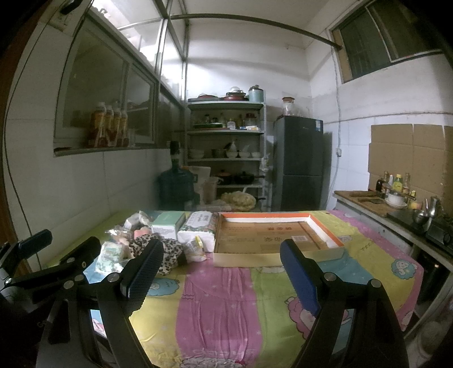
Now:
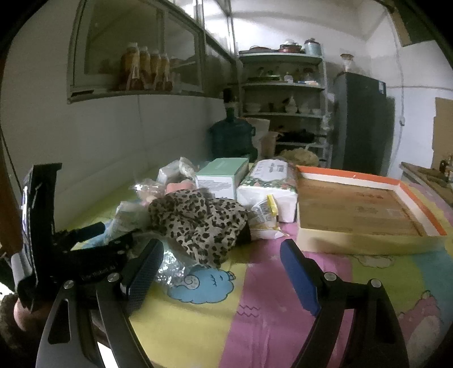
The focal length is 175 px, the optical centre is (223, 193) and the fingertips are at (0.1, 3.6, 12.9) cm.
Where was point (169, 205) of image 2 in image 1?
[139, 243]
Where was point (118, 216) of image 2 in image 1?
[104, 250]
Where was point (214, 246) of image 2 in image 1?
[165, 262]
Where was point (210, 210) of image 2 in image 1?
[162, 245]
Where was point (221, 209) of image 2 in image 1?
[167, 244]
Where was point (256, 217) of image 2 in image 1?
[188, 248]
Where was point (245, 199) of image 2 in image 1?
[182, 239]
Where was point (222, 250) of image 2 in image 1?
[170, 264]
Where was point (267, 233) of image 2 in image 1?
[196, 258]
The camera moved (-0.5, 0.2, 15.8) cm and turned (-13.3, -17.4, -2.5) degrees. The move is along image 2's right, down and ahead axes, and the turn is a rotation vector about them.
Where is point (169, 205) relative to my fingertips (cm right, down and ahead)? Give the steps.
In image 1: (139, 243)
Lens distortion: too large to triangulate
Depth by eye ≈ 18.3 cm
Right of the camera ≈ -5.8 cm
Down from the camera ≈ 1.4 cm
Offset = (right, down, depth) - fingertips = (-5.8, 1.4, 18.3) - (0.1, 3.6, 12.9) = (-5.9, -2.2, 5.4) cm
Is that point where the fingertips would close? no
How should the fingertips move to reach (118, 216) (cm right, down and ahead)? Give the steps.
In image 1: (104, 250)
Lens distortion: too large to triangulate
Depth by eye ≈ 21.0 cm
Right of the camera ≈ -14.5 cm
Down from the camera ≈ 3.2 cm
Offset = (right, down, depth) - fingertips = (-14.5, 3.2, 21.0) - (0.1, 3.6, 12.9) = (-14.6, -0.4, 8.1) cm
Is that point where the fingertips would close? no
